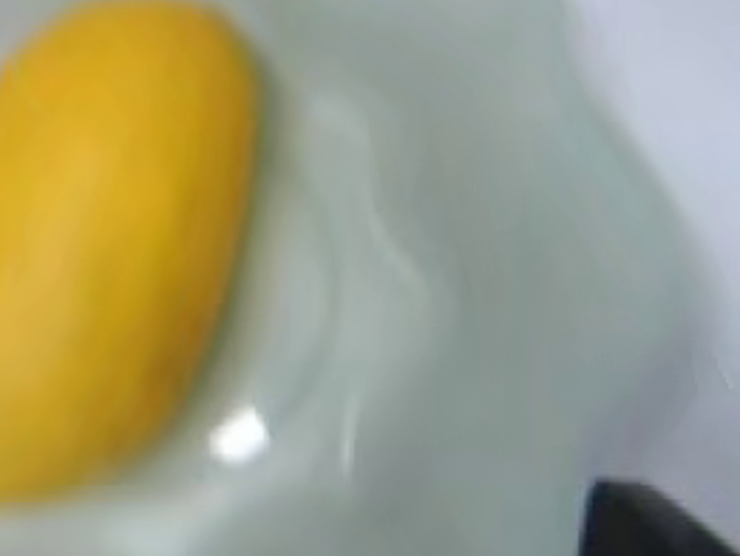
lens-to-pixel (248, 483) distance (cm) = 29.0
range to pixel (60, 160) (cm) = 25.4
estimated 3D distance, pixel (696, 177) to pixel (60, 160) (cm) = 12.7
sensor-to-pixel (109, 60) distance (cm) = 25.7
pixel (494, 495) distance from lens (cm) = 28.6
